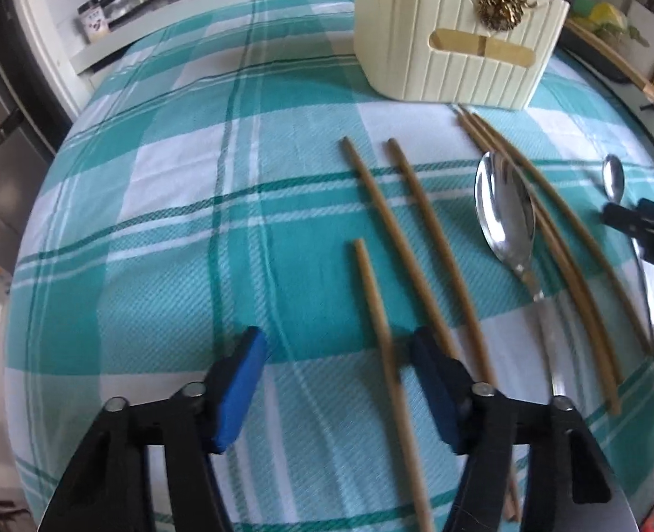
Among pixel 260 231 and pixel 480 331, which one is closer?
pixel 480 331

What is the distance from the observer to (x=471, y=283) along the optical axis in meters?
0.131

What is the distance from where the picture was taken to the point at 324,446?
104 mm

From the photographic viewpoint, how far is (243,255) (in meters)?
0.142

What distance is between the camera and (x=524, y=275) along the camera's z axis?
0.129 metres

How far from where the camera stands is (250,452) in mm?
103

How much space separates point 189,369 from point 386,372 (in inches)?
3.57

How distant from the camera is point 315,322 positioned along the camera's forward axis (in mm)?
127

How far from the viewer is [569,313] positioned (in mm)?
118

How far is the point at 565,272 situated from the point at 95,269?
291 millimetres

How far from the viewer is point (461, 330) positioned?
12.1cm

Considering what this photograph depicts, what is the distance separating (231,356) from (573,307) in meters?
0.177

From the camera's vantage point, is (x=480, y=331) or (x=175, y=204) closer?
(x=480, y=331)

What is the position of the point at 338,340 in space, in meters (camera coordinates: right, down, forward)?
(0.005, 0.033, 0.123)

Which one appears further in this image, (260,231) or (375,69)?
(375,69)

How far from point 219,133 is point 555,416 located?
240mm

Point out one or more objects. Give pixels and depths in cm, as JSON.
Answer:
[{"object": "holder", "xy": [455, 45], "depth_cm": 14.4}, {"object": "large spoon", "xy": [506, 212], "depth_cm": 13.1}, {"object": "teal checked tablecloth", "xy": [162, 241], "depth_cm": 14.9}]

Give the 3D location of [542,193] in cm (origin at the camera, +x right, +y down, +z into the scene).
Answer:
(14.9, -5.0, 15.3)
